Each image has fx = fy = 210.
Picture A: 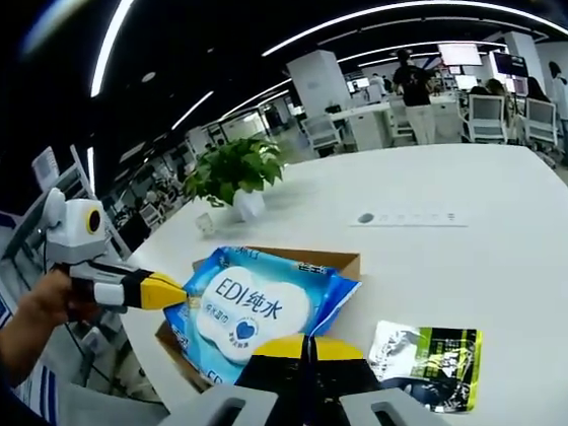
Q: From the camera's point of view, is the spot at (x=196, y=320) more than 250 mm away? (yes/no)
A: No
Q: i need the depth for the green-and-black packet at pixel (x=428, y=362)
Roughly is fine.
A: It's roughly 172 mm from the lens.
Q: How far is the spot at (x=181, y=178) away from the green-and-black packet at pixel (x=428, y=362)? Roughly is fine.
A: Estimated: 6250 mm.
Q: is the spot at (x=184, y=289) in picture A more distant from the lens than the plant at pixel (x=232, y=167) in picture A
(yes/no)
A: No
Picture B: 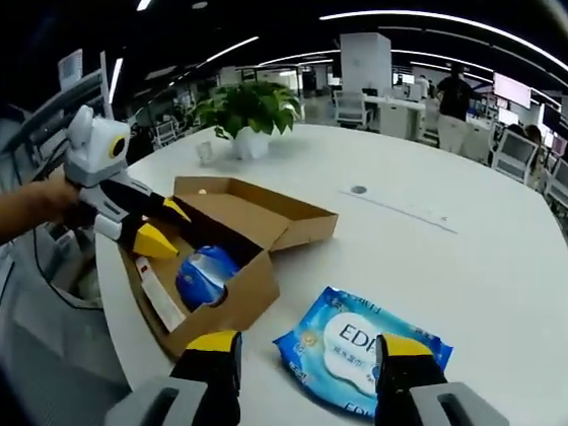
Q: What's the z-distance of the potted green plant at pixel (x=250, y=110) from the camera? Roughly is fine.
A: The camera is 637 mm from the potted green plant at pixel (x=250, y=110).
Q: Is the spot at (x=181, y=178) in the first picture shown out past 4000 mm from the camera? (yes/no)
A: Yes
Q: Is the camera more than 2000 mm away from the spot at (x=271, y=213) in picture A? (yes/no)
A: No
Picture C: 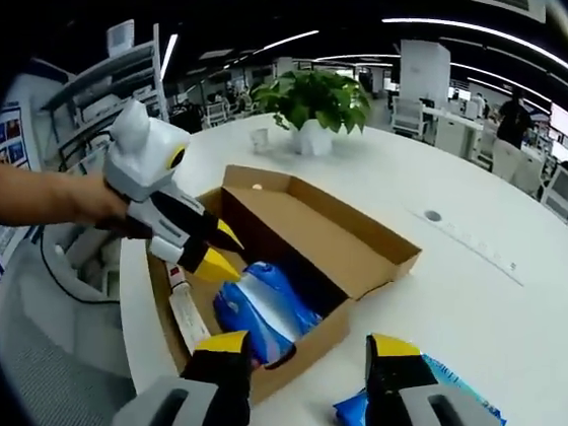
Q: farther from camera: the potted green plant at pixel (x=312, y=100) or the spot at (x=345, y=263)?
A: The potted green plant at pixel (x=312, y=100), it's more distant.
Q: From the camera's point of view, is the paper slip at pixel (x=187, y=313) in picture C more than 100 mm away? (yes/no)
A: Yes
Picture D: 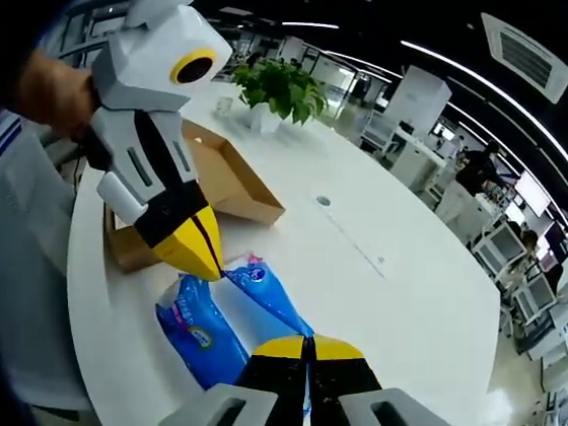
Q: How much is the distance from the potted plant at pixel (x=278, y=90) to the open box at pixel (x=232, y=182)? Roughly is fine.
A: approx 419 mm
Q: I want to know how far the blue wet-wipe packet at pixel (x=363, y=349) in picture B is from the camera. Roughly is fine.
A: 171 mm.
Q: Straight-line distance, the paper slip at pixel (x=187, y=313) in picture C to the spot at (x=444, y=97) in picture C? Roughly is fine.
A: My estimate is 5806 mm.
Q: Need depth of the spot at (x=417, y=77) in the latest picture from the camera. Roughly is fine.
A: Approximately 3828 mm.
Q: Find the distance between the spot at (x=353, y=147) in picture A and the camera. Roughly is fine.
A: The spot at (x=353, y=147) in picture A sits about 3218 mm away.
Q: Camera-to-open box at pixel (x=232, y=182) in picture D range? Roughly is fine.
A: The camera is 454 mm from the open box at pixel (x=232, y=182) in picture D.
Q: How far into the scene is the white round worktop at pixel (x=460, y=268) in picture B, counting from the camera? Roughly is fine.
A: It's roughly 256 mm from the lens.
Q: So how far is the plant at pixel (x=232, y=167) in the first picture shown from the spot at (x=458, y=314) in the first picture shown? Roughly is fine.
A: Somewhere around 697 mm.
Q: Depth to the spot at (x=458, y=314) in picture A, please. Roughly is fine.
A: I'd say 201 mm.
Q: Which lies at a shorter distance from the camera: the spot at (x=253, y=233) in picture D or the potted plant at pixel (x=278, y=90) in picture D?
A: The spot at (x=253, y=233) in picture D sits closer.
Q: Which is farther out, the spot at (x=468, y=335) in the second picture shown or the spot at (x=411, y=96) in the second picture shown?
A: Looks like the spot at (x=411, y=96) in the second picture shown.
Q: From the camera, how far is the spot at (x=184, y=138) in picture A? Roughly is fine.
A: That's 5728 mm.
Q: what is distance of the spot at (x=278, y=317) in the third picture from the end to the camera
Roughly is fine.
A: Estimated at 253 mm.
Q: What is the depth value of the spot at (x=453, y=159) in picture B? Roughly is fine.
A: 638 mm from the camera.
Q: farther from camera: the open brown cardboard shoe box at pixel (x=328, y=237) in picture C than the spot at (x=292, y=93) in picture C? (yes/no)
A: No
